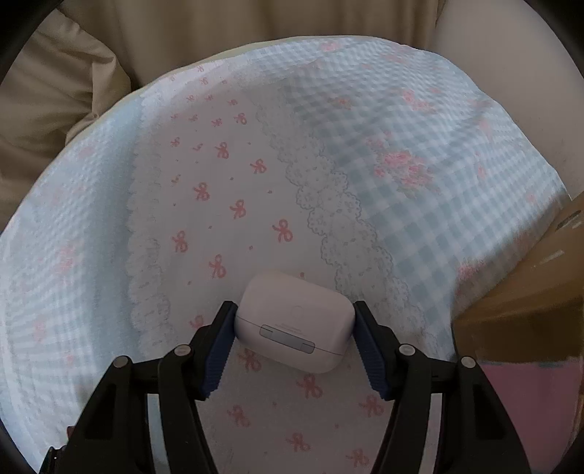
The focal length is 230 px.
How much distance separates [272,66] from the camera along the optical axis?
0.795ft

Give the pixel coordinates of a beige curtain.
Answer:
[73,73]

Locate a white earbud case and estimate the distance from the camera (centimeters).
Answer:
[295, 323], 10.2 centimeters

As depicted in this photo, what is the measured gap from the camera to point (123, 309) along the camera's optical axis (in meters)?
0.134

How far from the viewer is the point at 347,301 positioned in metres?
0.107

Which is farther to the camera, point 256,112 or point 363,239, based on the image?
point 256,112

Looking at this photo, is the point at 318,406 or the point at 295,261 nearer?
the point at 318,406

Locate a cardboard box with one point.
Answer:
(529, 295)

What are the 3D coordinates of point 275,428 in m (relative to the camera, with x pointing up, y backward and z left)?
(-0.106, -0.099, 0.010)

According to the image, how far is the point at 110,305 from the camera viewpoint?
0.136 meters

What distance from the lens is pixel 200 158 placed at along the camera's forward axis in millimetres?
181

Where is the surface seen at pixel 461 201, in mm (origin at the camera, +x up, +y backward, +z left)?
(40, -145, -142)

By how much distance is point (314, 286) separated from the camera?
113 mm

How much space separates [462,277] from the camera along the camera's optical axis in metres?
0.119

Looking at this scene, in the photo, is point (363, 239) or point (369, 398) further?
point (363, 239)

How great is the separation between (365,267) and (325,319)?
48 millimetres

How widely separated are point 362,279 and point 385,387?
0.247 feet

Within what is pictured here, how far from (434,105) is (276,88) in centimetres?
20.2

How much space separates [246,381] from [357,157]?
181 mm

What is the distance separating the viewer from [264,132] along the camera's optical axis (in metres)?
0.185
